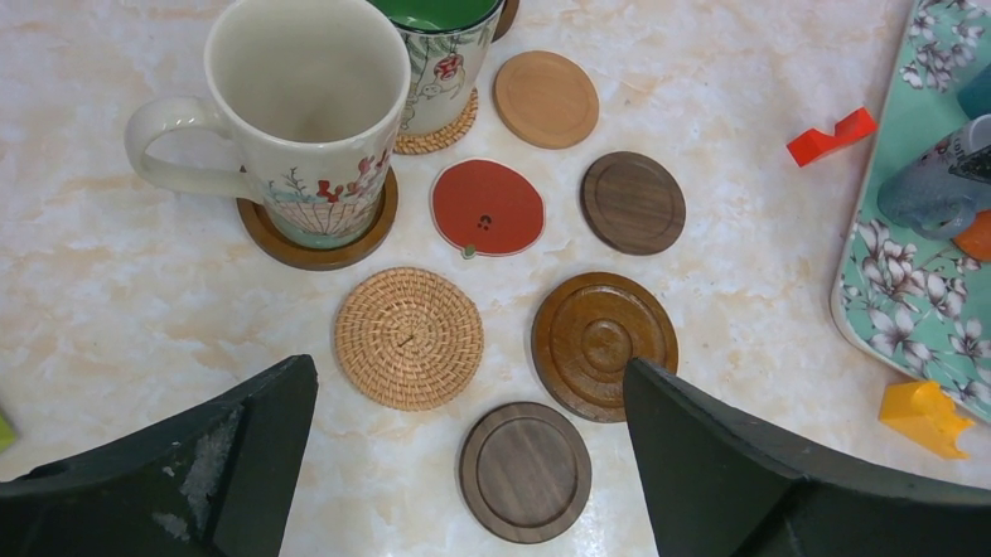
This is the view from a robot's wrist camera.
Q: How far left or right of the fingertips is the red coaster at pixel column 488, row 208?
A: 1.7 centimeters right
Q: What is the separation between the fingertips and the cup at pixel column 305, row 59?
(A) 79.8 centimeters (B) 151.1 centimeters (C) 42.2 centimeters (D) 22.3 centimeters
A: (D)
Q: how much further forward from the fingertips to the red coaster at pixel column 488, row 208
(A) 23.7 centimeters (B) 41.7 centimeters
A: (A)
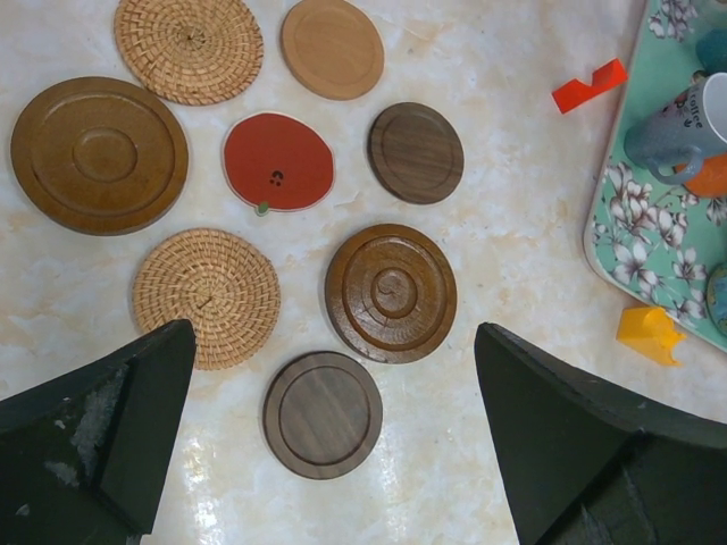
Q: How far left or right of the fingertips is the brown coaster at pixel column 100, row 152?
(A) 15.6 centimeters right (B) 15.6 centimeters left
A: (B)
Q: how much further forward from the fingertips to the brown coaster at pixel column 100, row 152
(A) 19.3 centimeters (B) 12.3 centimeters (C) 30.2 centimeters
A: (A)
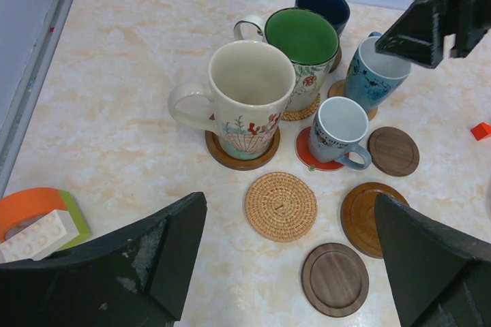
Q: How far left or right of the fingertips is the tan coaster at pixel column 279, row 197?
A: 1.1 centimeters left
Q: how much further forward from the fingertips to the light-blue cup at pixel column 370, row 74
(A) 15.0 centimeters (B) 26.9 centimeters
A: (B)
